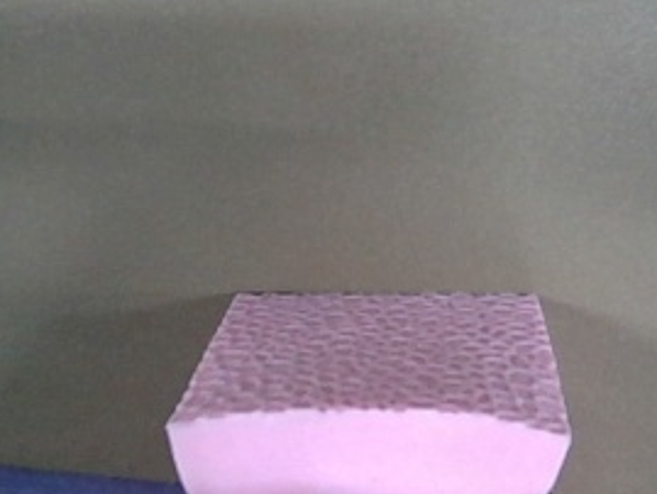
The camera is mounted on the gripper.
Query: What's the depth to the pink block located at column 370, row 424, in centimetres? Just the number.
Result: 13.5
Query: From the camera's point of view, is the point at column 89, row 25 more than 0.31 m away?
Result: No
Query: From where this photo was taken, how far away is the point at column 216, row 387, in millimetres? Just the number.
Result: 148
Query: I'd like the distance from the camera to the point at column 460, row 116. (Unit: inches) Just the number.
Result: 7.2
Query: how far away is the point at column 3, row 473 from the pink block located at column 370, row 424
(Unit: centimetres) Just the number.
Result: 11.2
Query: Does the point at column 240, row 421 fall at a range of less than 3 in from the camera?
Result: No
